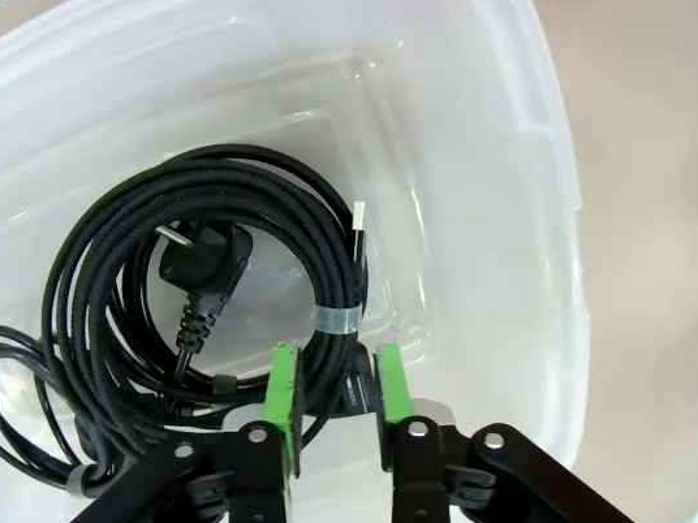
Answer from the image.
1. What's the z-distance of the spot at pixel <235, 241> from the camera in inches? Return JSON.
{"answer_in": 7.5}
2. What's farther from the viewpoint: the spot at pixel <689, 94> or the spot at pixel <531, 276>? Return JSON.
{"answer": "spot at pixel <689, 94>"}
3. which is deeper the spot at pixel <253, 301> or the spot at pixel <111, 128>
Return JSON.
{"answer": "spot at pixel <253, 301>"}
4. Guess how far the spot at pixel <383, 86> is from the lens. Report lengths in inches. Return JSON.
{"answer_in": 7.8}
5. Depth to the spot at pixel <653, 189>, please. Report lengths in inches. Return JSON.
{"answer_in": 10.0}
